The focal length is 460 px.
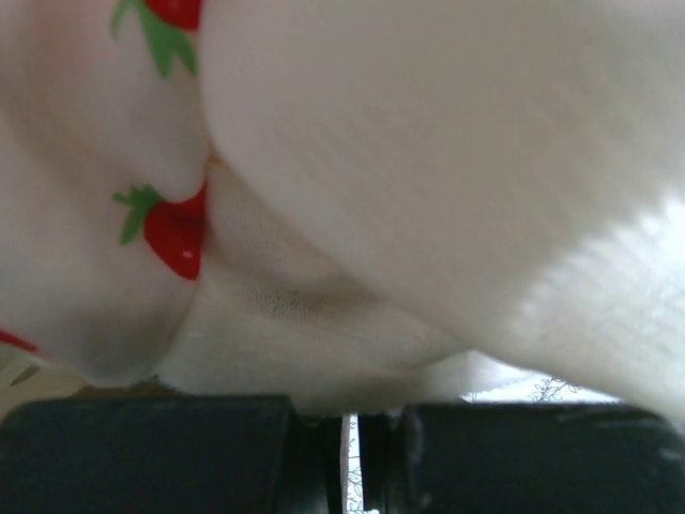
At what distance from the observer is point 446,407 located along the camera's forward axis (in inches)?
1.29

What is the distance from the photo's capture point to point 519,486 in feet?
0.10

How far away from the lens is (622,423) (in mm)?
31

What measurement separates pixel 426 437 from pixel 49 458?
0.084 ft

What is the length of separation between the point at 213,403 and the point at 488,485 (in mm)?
20

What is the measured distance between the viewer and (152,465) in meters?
0.03

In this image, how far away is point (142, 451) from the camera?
32mm

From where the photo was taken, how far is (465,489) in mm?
29

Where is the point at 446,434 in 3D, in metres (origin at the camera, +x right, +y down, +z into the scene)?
(0.007, 0.012, 0.031)

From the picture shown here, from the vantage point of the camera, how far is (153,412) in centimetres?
3.3

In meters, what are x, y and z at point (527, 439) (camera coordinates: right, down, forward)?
(0.013, 0.013, 0.031)

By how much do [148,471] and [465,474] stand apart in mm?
21

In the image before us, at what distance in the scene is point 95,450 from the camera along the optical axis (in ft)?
0.10

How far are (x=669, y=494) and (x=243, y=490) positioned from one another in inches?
1.08

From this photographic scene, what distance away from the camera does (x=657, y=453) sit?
3.0 centimetres

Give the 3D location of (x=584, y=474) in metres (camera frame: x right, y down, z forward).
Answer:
(0.016, 0.014, 0.029)
